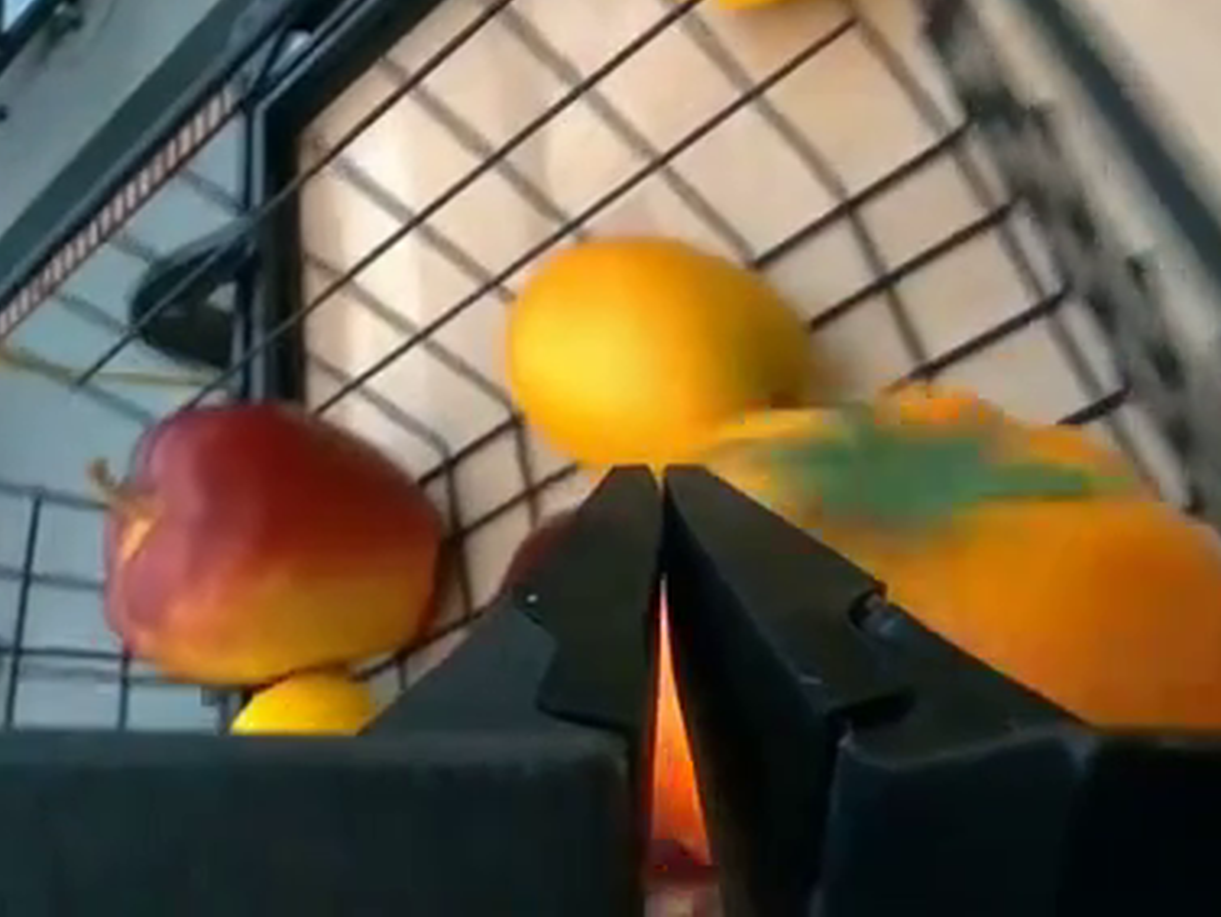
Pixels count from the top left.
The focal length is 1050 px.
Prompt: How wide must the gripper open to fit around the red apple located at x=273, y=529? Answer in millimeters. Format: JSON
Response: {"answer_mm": 80}

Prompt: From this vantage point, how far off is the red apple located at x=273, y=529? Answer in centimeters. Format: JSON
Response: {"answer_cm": 24.0}

